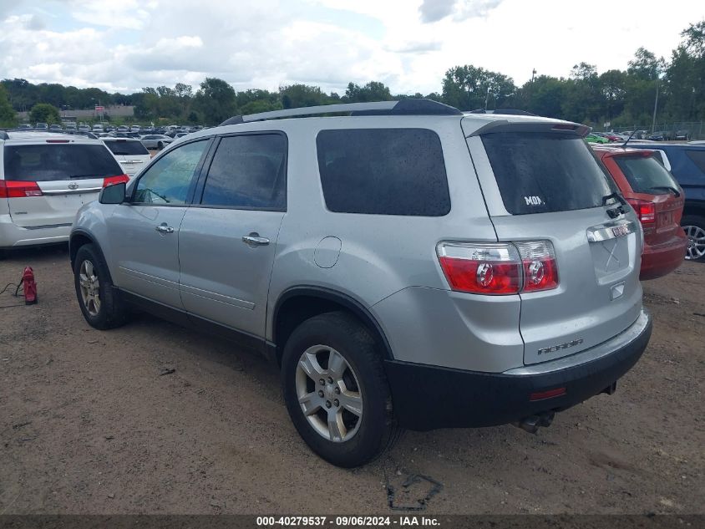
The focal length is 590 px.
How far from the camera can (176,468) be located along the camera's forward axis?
3.29 m

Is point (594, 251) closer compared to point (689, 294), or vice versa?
point (594, 251)

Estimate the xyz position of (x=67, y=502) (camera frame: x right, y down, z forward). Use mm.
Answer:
(-1444, 1205, 2993)

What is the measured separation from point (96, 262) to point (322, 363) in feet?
9.76

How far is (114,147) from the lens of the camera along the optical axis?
1591cm

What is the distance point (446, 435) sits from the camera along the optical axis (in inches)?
146

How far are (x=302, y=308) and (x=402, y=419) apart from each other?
35.6 inches

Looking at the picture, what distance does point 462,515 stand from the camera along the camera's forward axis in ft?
9.54

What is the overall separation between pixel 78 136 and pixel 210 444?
7259 millimetres

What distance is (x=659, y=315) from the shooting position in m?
6.10

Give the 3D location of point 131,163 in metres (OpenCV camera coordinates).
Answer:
(-5.72, -2.62, 15.30)

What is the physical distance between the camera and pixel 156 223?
4.51 metres

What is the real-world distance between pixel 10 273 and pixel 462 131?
7171mm

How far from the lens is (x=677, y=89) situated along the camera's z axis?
2399 inches

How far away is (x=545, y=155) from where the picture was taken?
3.09 meters

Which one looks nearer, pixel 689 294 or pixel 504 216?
pixel 504 216

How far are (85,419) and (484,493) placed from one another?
256cm

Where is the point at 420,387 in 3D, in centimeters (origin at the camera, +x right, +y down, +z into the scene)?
(32, 58, 281)

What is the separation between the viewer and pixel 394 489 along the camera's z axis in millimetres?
3119

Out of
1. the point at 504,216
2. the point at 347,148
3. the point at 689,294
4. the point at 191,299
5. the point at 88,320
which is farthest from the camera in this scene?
the point at 689,294

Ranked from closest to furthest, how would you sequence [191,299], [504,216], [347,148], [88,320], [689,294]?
[504,216], [347,148], [191,299], [88,320], [689,294]

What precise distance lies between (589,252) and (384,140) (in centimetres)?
119

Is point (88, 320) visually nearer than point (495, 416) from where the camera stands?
No
